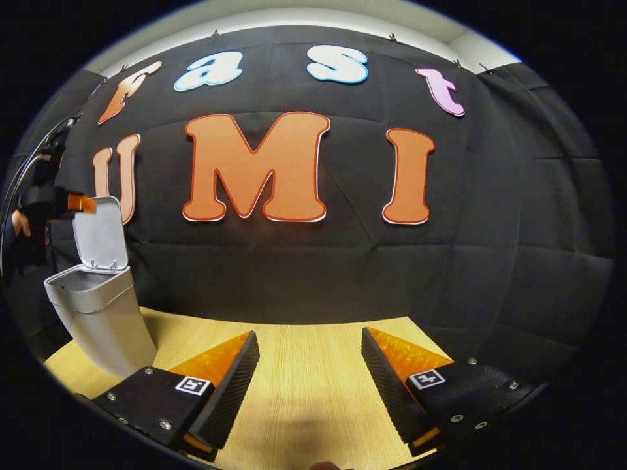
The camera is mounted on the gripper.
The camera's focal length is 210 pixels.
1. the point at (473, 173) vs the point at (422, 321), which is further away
The point at (422, 321).
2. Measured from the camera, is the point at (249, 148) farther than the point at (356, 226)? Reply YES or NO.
NO.
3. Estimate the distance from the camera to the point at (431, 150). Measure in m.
About 0.517 m.
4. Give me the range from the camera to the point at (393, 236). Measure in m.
About 0.574 m.
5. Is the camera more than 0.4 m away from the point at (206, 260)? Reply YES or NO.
YES.
